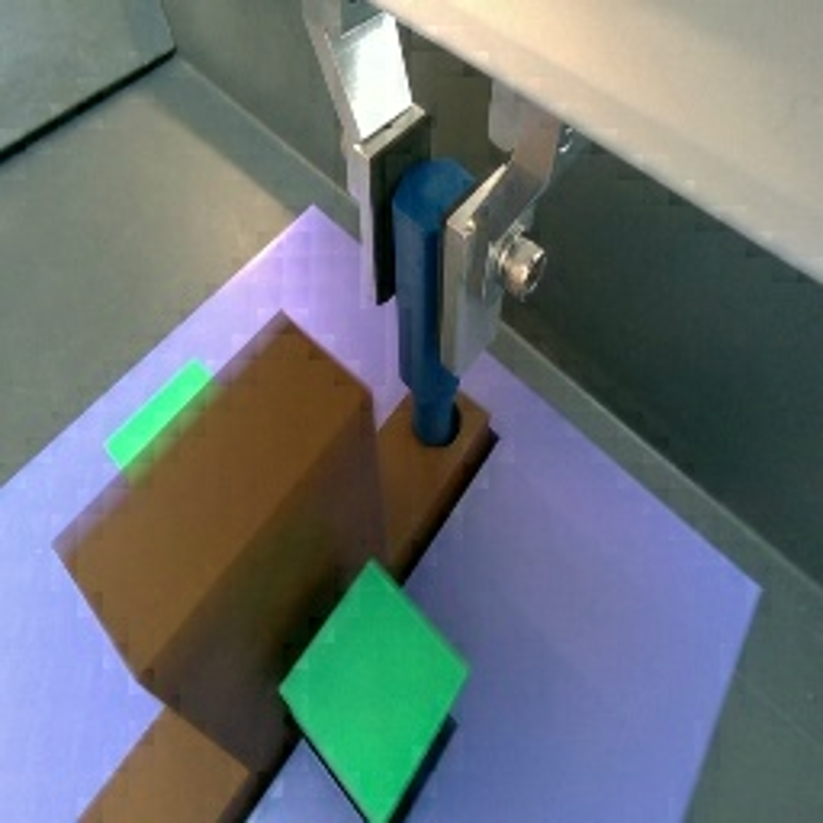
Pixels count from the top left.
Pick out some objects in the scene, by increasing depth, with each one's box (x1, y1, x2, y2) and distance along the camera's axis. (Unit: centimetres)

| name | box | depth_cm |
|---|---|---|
| brown block | [58, 315, 386, 772] | 8.8 |
| green block | [280, 563, 469, 823] | 10.9 |
| green block | [106, 360, 212, 469] | 13.6 |
| brown block | [80, 710, 260, 823] | 13.9 |
| purple board | [0, 209, 759, 823] | 16.9 |
| brown block | [379, 395, 495, 579] | 17.9 |

